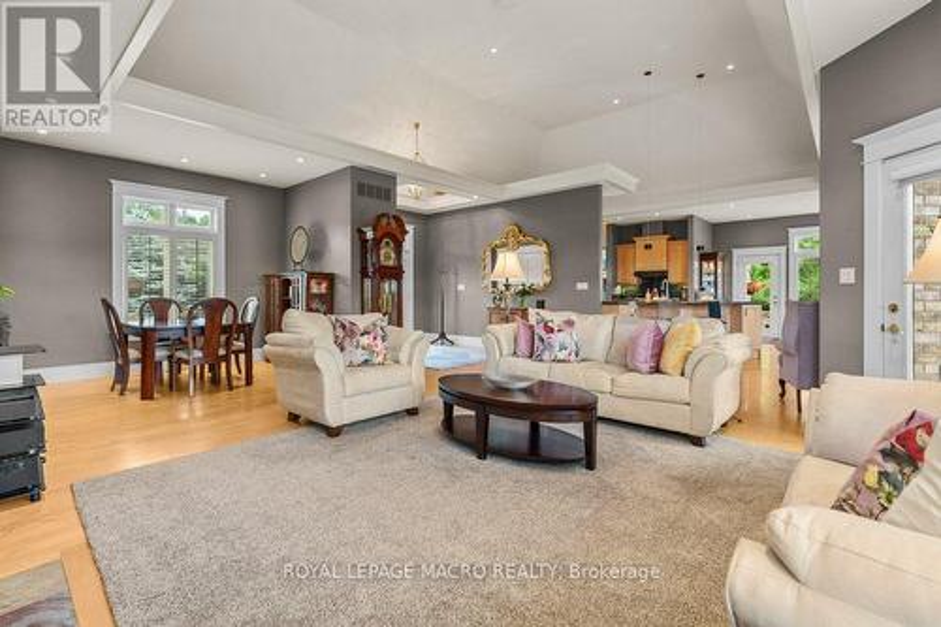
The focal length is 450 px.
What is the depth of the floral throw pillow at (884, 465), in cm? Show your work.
Edges: (931, 415), (852, 514)
Physical size ≈ 30.4 cm
Size in the image = √((931 - 852)² + (514 - 415)²) = 127 px
Distance from the camera = focal length × physical size / size in the image = 450 × 30.4 / 127 = 107.7 cm
